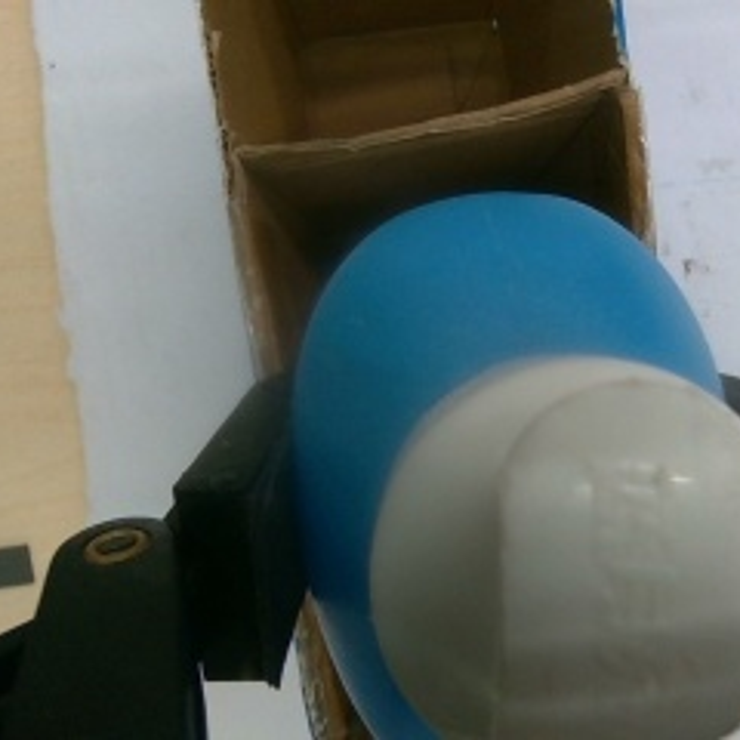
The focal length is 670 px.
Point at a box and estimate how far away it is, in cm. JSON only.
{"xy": [402, 103], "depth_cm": 31.9}
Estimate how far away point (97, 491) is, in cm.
34.6
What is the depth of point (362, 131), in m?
0.319
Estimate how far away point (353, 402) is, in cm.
7.8
